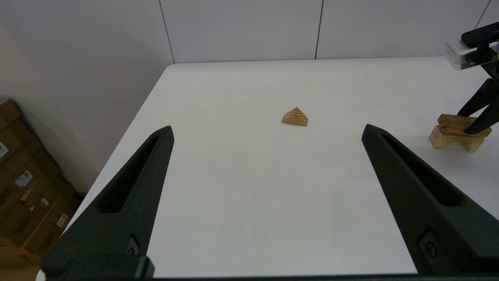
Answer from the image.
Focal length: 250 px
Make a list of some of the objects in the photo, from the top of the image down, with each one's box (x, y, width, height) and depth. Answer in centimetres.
- brown cardboard box: [0, 99, 20, 31], 86.4 cm
- wooden triangle block: [281, 107, 27, 19], 48.1 cm
- wooden arch block: [429, 114, 63, 38], 39.0 cm
- brown cardboard box: [0, 119, 32, 45], 88.1 cm
- brown cardboard box: [0, 135, 41, 52], 89.2 cm
- brown cardboard box: [0, 149, 59, 71], 99.8 cm
- brown cardboard box: [20, 184, 39, 35], 101.1 cm
- brown cardboard box: [25, 197, 51, 59], 105.8 cm
- brown cardboard box: [0, 202, 42, 44], 91.7 cm

